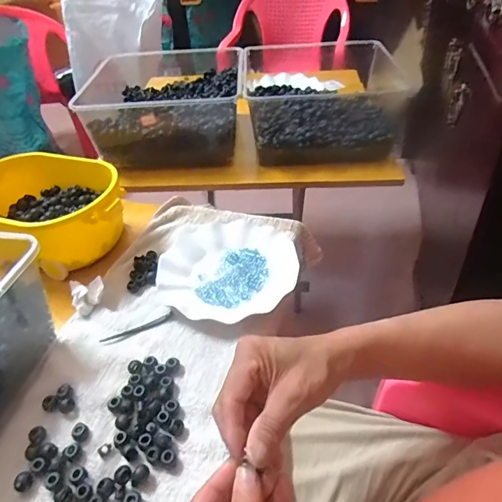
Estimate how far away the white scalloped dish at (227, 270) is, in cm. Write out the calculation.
Edges: (156, 270), (299, 270)
True size ≈ 19.7 cm
Size in the image = 299 − 156 = 143 px
Focal length ≈ 420 px
Depth = focal length × true size / size in the image = 420 × 19.7 / 143 = 57.9 cm
